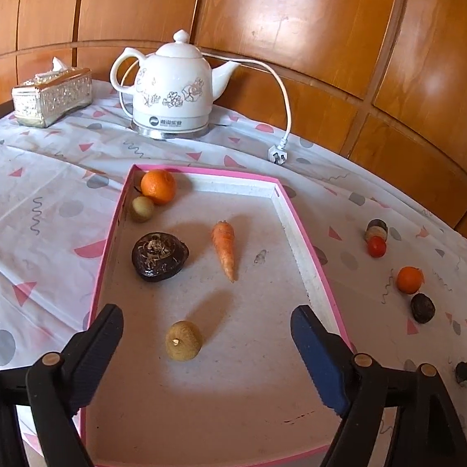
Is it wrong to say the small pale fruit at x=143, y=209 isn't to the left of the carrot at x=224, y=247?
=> yes
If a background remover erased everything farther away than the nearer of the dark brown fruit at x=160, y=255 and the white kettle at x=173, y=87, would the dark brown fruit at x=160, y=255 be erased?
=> no
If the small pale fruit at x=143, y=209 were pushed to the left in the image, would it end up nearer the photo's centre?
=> no
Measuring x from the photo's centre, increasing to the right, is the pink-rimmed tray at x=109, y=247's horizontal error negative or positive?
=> negative
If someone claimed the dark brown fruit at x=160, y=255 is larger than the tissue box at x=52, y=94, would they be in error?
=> yes
